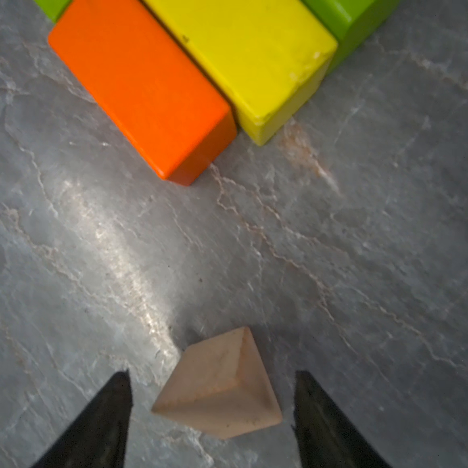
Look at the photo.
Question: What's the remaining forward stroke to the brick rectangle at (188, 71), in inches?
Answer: 1.2

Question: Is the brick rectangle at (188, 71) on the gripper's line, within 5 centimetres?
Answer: No

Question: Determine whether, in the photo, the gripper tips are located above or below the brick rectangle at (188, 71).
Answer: Below

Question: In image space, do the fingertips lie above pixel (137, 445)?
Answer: Yes

